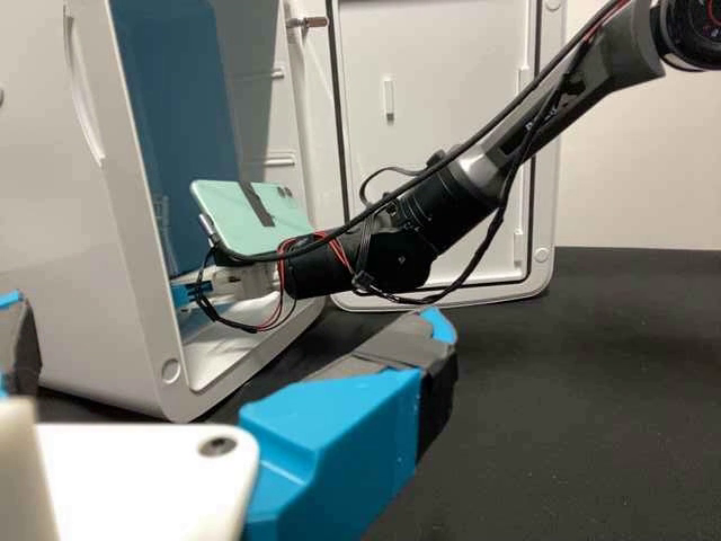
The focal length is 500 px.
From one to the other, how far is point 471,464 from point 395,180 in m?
0.32

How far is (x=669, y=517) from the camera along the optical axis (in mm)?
290

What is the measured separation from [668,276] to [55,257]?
0.65 meters

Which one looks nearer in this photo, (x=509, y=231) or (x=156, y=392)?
(x=156, y=392)

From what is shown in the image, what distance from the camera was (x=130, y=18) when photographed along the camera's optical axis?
52.0 centimetres

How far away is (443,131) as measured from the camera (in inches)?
21.36

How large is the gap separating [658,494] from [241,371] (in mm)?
327

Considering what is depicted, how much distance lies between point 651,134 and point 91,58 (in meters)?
0.65

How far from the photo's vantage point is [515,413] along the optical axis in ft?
1.30

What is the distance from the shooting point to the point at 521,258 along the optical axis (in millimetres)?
592

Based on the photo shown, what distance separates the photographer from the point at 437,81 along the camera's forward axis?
0.53 metres

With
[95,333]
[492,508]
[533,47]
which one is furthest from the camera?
[533,47]

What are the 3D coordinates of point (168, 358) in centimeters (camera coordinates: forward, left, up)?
(37.9, 14.1, -6.5)

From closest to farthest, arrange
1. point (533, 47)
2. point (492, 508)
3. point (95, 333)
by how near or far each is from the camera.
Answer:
1. point (492, 508)
2. point (95, 333)
3. point (533, 47)

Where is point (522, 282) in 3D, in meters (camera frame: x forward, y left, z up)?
(0.596, -0.194, -0.012)

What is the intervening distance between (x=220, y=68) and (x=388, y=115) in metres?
0.18

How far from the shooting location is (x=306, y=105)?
20.75 inches

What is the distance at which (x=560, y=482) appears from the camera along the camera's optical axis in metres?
0.32

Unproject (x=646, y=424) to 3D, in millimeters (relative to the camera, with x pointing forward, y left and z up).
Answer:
(370, -209, -110)

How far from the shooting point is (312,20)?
50.1cm

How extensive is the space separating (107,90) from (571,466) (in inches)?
15.06

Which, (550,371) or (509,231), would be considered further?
(509,231)

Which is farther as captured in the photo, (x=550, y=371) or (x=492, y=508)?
(x=550, y=371)
